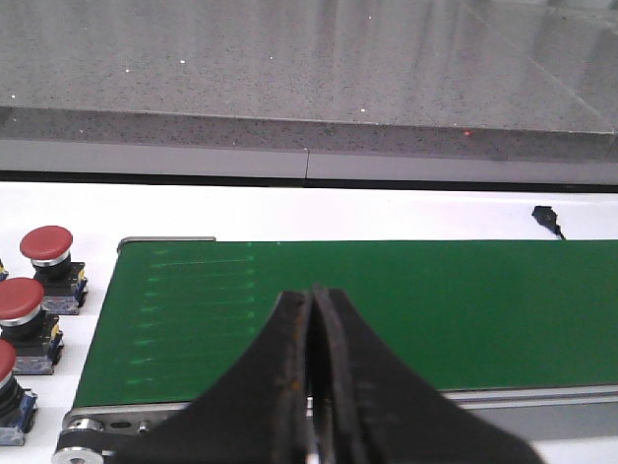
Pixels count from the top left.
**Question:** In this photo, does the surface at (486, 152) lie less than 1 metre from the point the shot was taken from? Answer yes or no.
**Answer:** Yes

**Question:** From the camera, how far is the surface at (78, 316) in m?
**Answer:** Roughly 0.428 metres

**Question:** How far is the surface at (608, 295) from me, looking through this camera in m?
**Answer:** Roughly 0.405 metres

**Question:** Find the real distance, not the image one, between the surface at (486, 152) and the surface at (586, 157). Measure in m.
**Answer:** Roughly 0.133 metres

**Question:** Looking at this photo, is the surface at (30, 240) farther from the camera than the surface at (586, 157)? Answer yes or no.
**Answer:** No

